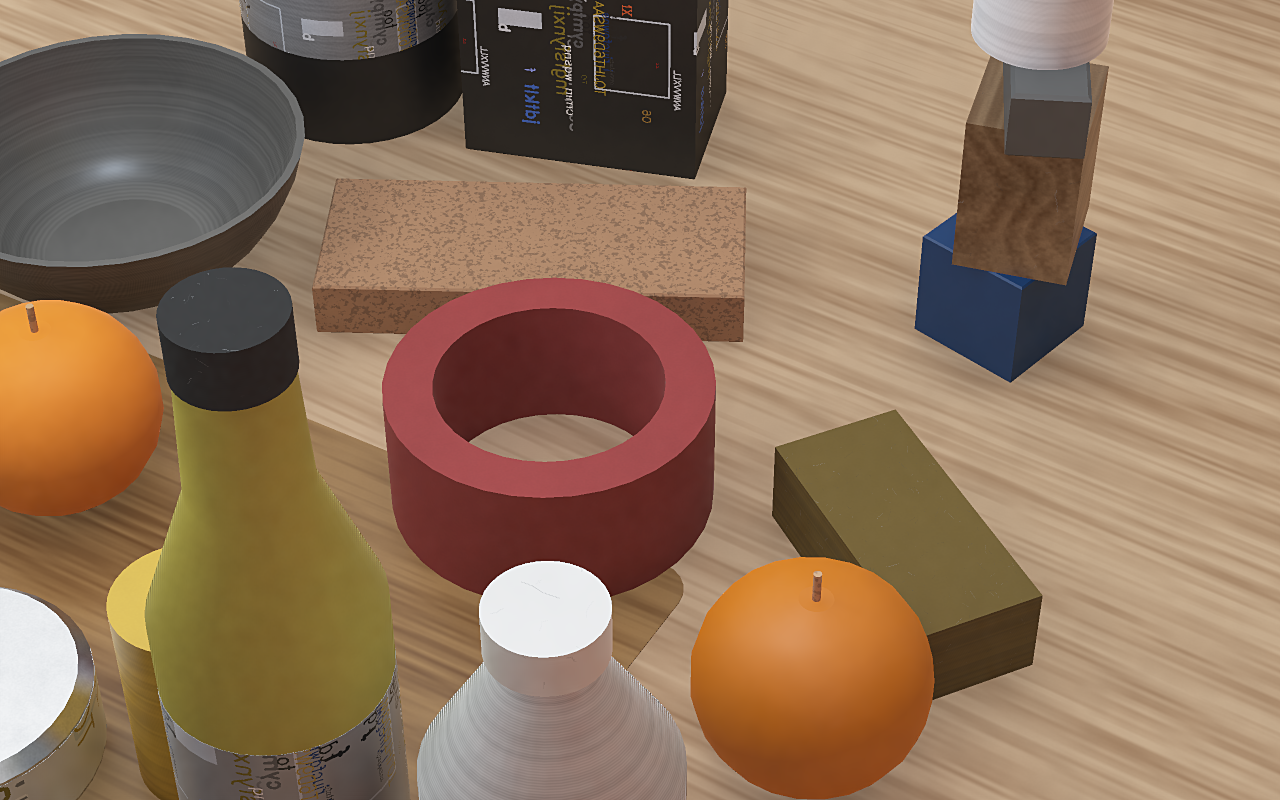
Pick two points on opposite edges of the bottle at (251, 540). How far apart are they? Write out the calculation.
True size ≈ 4.6 cm
Opposite edges: (162, 550), (357, 529)
Apparent size = √((357 - 162)² + (550 - 529)²) = 196 px
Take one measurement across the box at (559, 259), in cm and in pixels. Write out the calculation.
True size ≈ 15.4 cm
Opposite edges: (319, 254), (744, 264)
Apparent size = √((744 - 319)² + (264 - 254)²) = 425 px
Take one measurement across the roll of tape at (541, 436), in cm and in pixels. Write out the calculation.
True size ≈ 10.5 cm
Opposite edges: (385, 434), (714, 439)
Apparent size = √((714 - 385)² + (439 - 434)²) = 329 px
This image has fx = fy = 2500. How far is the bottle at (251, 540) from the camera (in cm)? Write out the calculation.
Distance from the camera = focal length · true size / apparent size = 2500 · 4.6 / 196 = 58.7 cm
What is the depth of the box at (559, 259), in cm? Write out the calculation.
Distance from the camera = focal length · true size / apparent size = 2500 · 15.4 / 425 = 90.6 cm
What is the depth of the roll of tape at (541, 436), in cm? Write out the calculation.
Distance from the camera = focal length · true size / apparent size = 2500 · 10.5 / 329 = 79.8 cm
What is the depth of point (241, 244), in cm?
88.7
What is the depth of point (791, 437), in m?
0.866
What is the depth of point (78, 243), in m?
0.942
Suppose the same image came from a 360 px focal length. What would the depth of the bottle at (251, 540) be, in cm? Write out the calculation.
Distance from the camera = focal length · true size / apparent size = 360 · 4.6 / 196 = 8.4 cm
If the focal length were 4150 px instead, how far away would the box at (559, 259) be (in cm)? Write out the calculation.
Distance from the camera = focal length · true size / apparent size = 4150 · 15.4 / 425 = 150.4 cm
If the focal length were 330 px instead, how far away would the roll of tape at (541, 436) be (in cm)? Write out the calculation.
Distance from the camera = focal length · true size / apparent size = 330 · 10.5 / 329 = 10.5 cm
